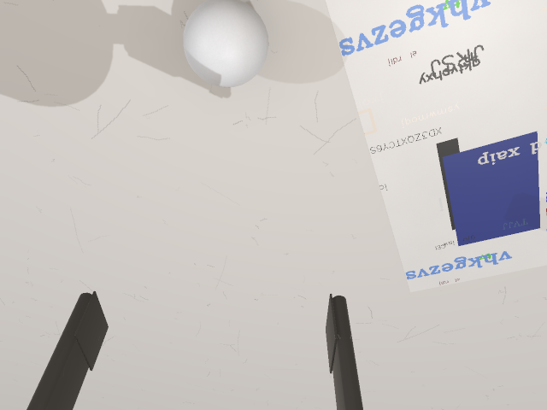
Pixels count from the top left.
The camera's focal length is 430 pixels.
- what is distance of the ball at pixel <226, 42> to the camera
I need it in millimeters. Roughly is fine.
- 185 millimeters
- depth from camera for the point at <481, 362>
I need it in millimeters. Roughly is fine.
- 377 millimeters
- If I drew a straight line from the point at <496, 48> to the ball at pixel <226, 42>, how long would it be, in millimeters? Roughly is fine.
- 136 millimeters
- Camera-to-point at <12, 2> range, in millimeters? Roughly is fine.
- 218 millimeters
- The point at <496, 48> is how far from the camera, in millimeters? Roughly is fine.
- 217 millimeters
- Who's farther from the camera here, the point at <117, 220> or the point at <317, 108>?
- the point at <117, 220>
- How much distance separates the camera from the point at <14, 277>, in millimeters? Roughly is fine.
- 343 millimeters
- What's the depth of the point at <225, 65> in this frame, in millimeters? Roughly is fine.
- 191 millimeters
